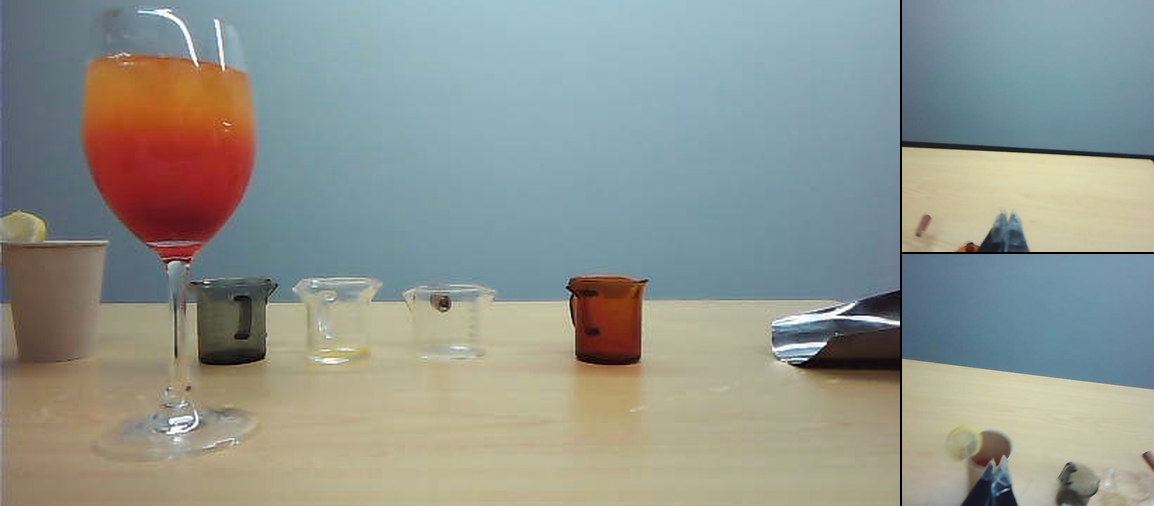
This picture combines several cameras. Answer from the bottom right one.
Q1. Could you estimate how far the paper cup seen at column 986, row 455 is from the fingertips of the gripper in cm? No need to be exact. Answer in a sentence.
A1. Measured at the fingertips, my distance to the paper cup seen at column 986, row 455 is 32 centimeters.

